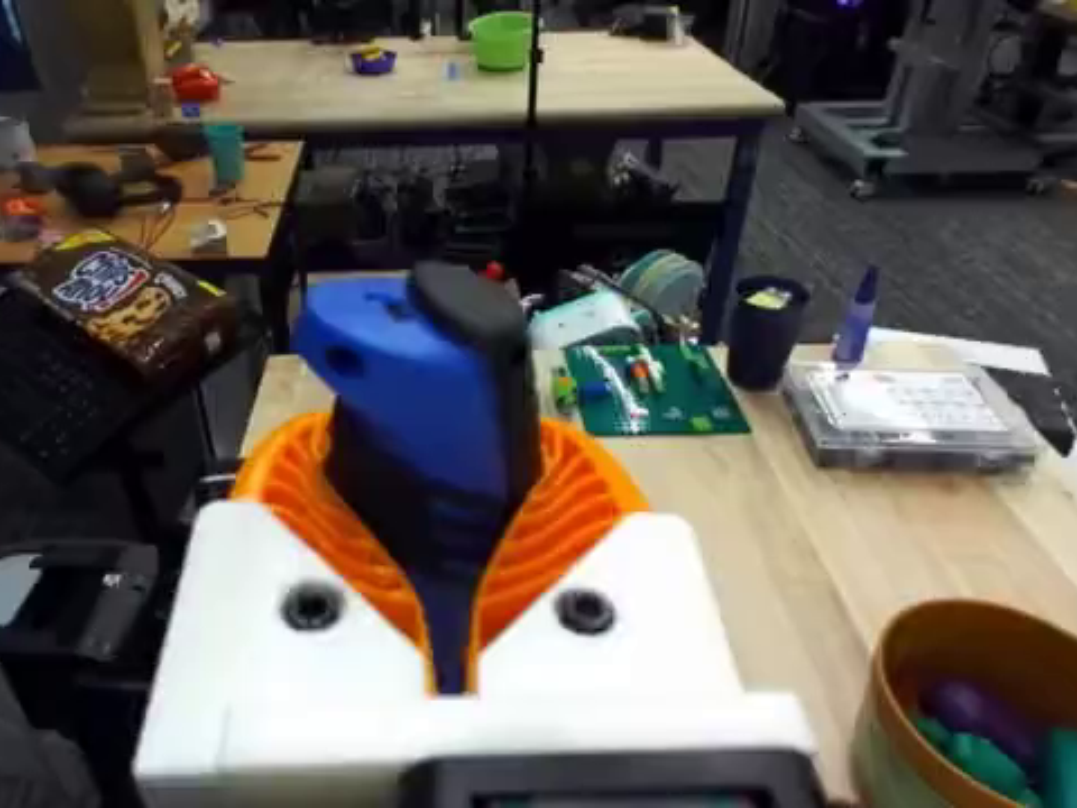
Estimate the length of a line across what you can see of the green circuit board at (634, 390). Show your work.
Real span ≈ 16.4 cm
Edge pixels: (577, 390), (730, 390)
Span in pixels = 730 − 577 = 153 px
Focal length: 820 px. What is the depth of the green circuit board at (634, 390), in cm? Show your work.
Distance = focal length × real span ÷ span in pixels = 820 × 16.4 ÷ 153 = 87.9 cm
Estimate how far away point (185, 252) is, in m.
1.40
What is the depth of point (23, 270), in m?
1.02
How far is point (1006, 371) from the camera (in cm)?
128.4
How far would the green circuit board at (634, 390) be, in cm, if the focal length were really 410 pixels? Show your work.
Distance = focal length × real span ÷ span in pixels = 410 × 16.4 ÷ 153 = 43.9 cm
